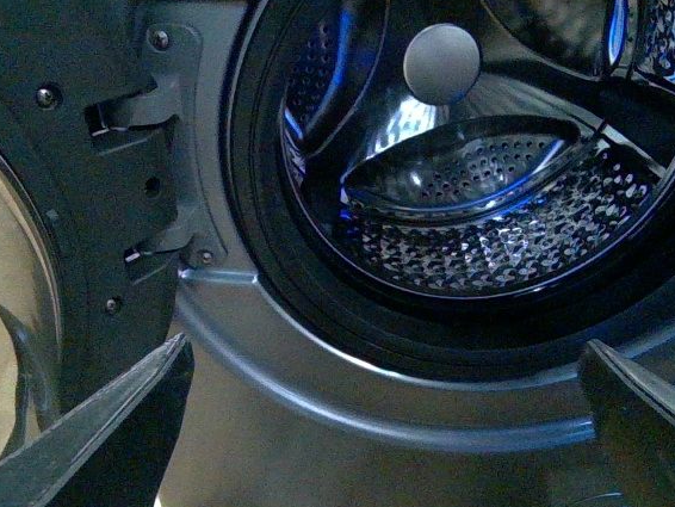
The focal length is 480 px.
(1) Point x=303, y=16 nearer to the lens than the open door at x=38, y=211? Answer in JSON.
Solution: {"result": false}
(2) How far is point x=75, y=382 from where the picture was taken in cm? Answer in JSON.
Solution: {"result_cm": 26.8}
(3) camera to point x=112, y=296 distance pls
Measure in cm. Answer in JSON.
Solution: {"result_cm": 27.6}
(4) How far is the open door at x=38, y=211 away from point x=112, y=296 in cm? Answer in JSON.
Solution: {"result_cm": 7.2}
(5) What distance separates point x=221, y=42 from the camera in cm? Answer in JSON.
Solution: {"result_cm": 27.2}
(6) For this image, determine the depth of point x=388, y=452. Measure in cm. Answer in JSON.
Solution: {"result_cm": 46.0}
